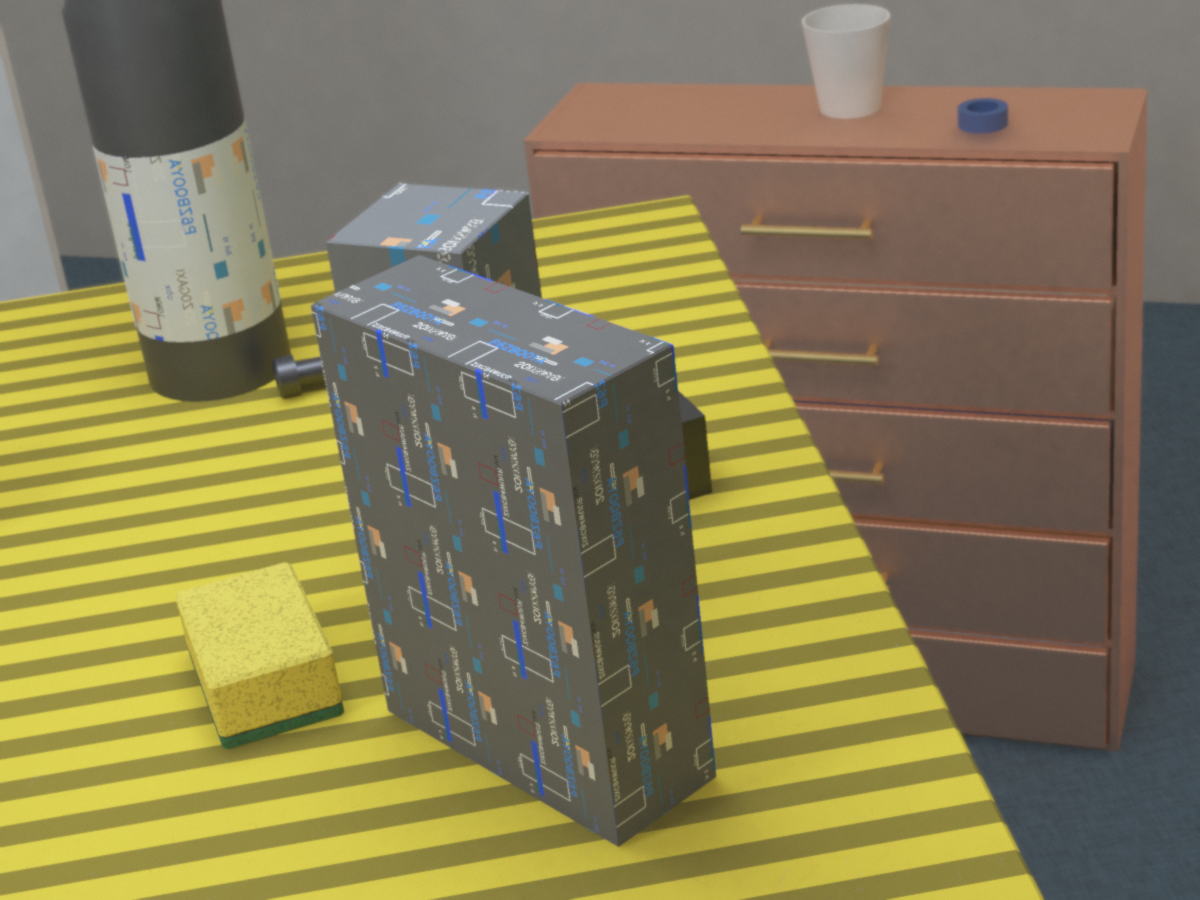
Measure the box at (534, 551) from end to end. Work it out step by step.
Actual size ~ 23.0 cm
Endpoints: (482, 277), (588, 829)
Size in pixels = sqrt((588 - 482)**2 + (829 - 277)**2) = 562 px
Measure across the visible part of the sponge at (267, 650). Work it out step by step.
Actual size ~ 5.9 cm
Endpoints: (196, 672), (324, 634)
Size in pixels = sqrt((324 - 196)**2 + (672 - 634)**2) = 134 px
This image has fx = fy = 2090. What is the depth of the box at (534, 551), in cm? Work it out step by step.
Distance from the camera = focal length * actual size / size in pixels = 2090 * 23.0 / 562 = 85.5 cm
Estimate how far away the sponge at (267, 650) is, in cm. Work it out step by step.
Distance from the camera = focal length * actual size / size in pixels = 2090 * 5.9 / 134 = 92.0 cm
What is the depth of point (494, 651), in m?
0.854
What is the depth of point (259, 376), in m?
1.249
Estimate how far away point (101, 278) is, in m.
3.889
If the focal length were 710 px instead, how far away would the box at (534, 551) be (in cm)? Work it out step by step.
Distance from the camera = focal length * actual size / size in pixels = 710 * 23.0 / 562 = 29.1 cm
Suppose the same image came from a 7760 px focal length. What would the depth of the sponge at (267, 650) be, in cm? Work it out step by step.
Distance from the camera = focal length * actual size / size in pixels = 7760 * 5.9 / 134 = 341.7 cm
